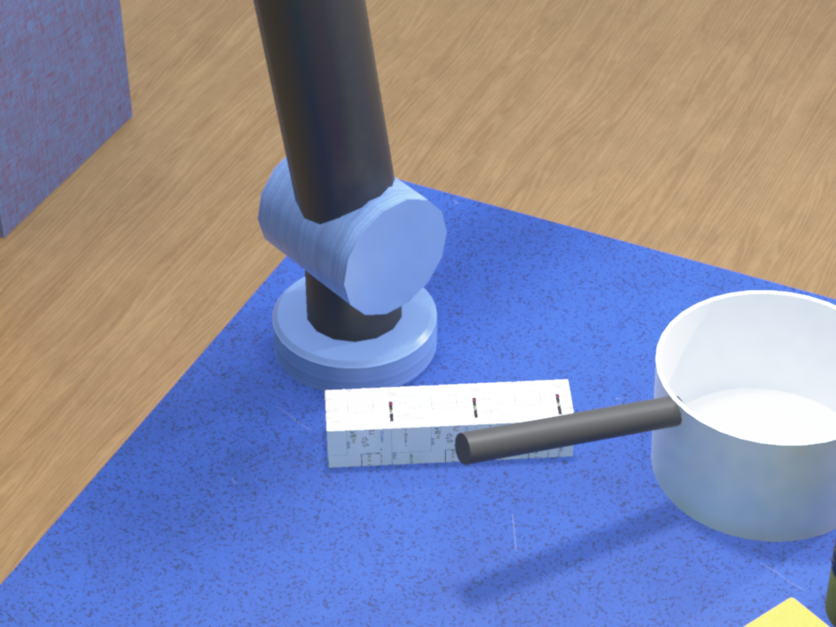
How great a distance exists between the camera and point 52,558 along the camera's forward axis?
4.889ft

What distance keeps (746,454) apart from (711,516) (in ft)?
0.239

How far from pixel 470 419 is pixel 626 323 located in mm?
206

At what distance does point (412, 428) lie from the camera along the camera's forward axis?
5.057ft

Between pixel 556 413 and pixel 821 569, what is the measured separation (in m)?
0.222

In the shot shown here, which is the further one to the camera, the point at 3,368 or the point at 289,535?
the point at 3,368

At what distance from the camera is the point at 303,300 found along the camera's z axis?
5.446ft

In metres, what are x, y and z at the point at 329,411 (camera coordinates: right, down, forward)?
(-0.065, 0.072, 1.554)

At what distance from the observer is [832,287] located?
2.813 meters

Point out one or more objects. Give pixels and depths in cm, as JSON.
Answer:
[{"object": "pot", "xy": [736, 387], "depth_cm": 162.2}]

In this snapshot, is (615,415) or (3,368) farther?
(3,368)

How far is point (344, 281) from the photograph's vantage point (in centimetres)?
154.0

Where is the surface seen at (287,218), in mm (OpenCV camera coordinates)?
(-97, -71, 1575)

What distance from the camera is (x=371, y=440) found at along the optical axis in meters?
1.546

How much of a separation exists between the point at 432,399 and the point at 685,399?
0.197m

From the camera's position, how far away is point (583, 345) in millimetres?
1670

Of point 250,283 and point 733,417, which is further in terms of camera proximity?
point 250,283

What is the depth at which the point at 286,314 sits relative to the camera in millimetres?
1646
